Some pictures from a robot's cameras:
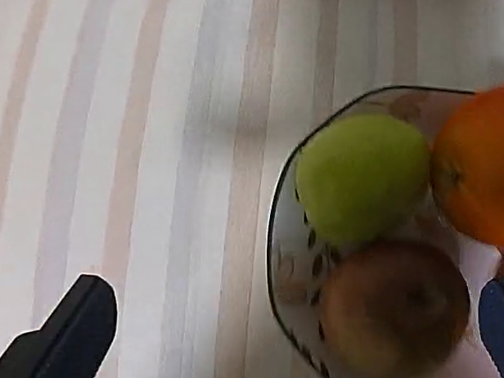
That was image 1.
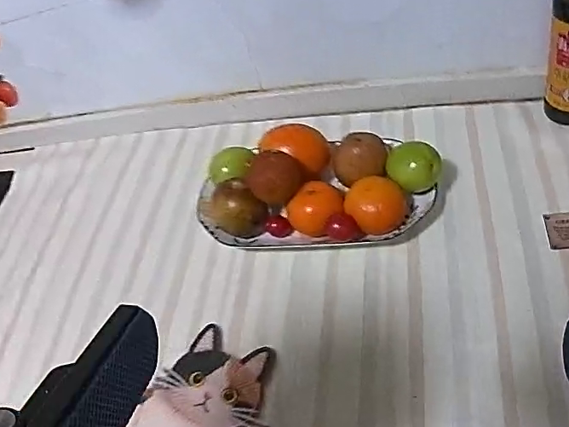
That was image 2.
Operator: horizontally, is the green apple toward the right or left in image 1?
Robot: right
